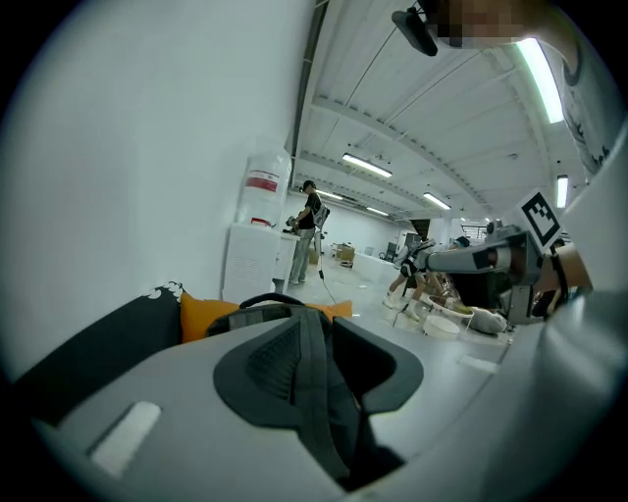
[INFO] nearer of the spot at [314, 150] and the spot at [194, 170]: spot at [194, 170]
[INFO] nearer of the spot at [250, 255] and the spot at [383, 125]: spot at [250, 255]
[INFO] nearer of the spot at [287, 273] and the spot at [243, 287]: spot at [243, 287]
[INFO] estimated depth of the spot at [428, 323] (feet): 4.8
